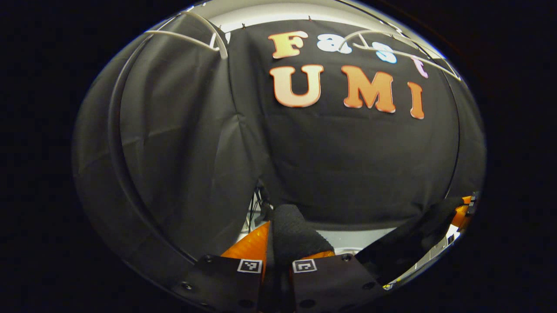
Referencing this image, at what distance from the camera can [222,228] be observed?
2.400 ft

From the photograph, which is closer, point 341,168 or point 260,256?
point 260,256

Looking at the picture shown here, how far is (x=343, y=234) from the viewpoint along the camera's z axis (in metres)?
1.005

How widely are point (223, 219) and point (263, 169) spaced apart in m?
0.492

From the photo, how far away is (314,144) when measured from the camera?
0.795m

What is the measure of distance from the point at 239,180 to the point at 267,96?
2.139 ft

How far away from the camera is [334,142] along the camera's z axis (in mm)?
748

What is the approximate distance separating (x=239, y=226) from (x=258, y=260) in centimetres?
97.2

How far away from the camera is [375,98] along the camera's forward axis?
56.8cm

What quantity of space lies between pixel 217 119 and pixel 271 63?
1.747ft

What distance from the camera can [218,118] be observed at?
749 mm

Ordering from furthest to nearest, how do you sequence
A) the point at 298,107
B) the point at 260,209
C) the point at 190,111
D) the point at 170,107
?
the point at 260,209 → the point at 298,107 → the point at 190,111 → the point at 170,107

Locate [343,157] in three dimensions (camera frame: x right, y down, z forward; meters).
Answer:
(0.394, -0.002, 0.766)

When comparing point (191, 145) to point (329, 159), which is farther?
point (329, 159)

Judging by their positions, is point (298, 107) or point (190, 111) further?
point (298, 107)

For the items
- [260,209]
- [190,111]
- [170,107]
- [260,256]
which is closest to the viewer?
[260,256]

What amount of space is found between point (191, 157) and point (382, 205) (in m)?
1.323

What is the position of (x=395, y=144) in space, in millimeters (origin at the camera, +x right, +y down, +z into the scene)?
(727, -90, 627)

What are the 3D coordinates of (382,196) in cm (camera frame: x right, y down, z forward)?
(76.7, 32.5, 77.4)

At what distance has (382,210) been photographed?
0.801 metres

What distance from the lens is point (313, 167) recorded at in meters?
0.862

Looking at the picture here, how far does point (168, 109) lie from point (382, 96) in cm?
107.8

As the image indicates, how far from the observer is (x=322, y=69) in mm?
602
